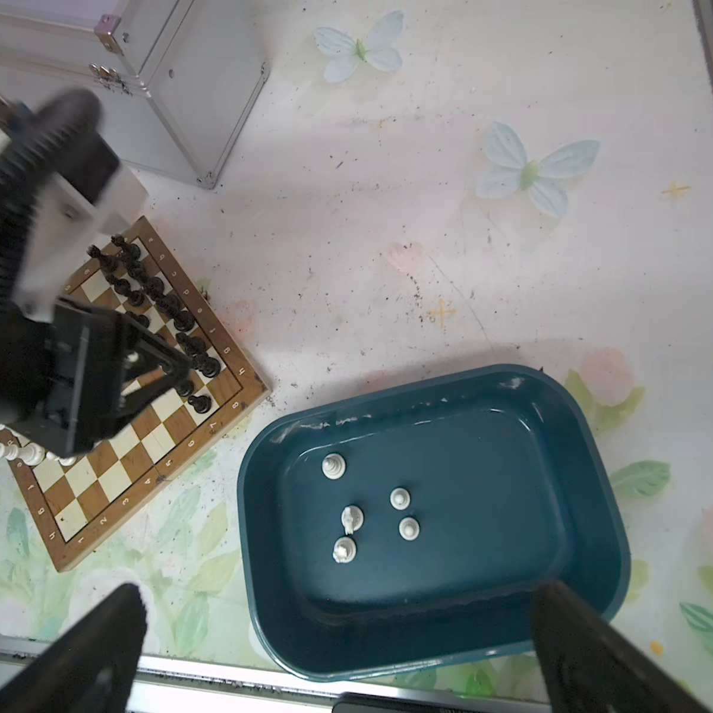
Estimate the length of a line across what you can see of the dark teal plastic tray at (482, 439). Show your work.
Real size ≈ 24.5 cm
Edge pixels: (245, 569), (609, 485)
Apparent size = √((609 − 245)² + (569 − 485)²) = 374 px
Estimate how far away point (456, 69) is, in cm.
42.8
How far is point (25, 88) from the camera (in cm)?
40.5
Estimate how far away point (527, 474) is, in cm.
31.9
